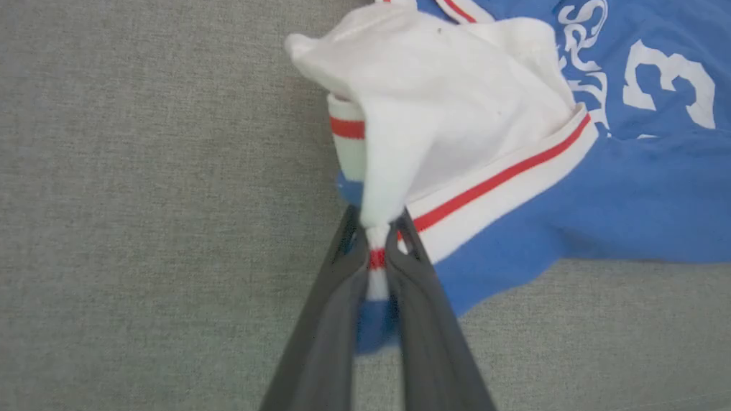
> What depth would a depth sensor at the camera report for the garment near 658,190?
(1) 841 millimetres
(2) 222 millimetres
(3) 539 millimetres
(4) 346 millimetres
2
> What depth would a depth sensor at the camera report for the spot at 663,189?
(1) 223 millimetres
(2) 102 millimetres
1
> What depth would a depth sensor at the camera report for the spot at 594,14?
(1) 228 millimetres
(2) 51 millimetres
(3) 108 millimetres
(4) 24 millimetres
1
